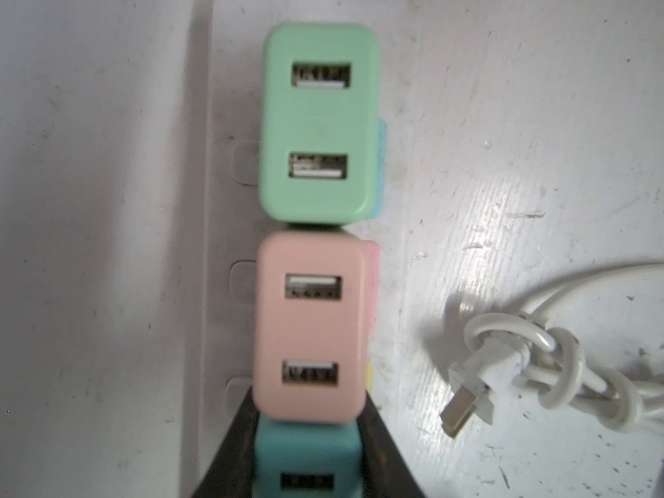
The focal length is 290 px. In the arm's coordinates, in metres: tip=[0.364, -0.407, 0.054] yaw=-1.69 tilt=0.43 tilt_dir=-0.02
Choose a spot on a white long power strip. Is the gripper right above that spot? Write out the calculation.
White long power strip: at (234, 67)
Where the gripper would land: (303, 400)
Offset right in the picture ~ -0.024 m
Offset up in the picture ~ 0.105 m
Picture right, in the arm's axes = (cos(yaw), sin(yaw)) = (cos(-1.69), sin(-1.69)) = (-0.119, -0.993)
Picture up, in the arm's axes = (-sin(yaw), cos(yaw)) = (0.993, -0.119)
Move = offset right * picture right + offset up * picture up = -0.024 * (-0.119, -0.993) + 0.105 * (0.993, -0.119) = (0.107, 0.011) m
Goal = tip + move = (0.364, -0.407) + (0.107, 0.011) = (0.471, -0.396) m
Distance to move = sqrt(0.107**2 + 0.011**2) = 0.108 m
Lined up (within 0.02 m)? 0.108 >= 0.02, so no
